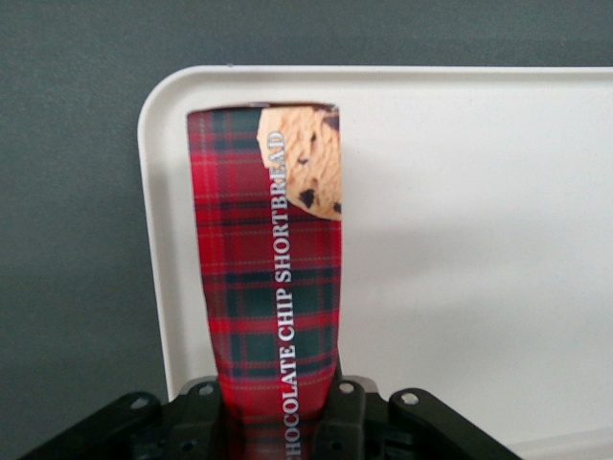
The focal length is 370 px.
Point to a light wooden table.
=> Light wooden table not found.
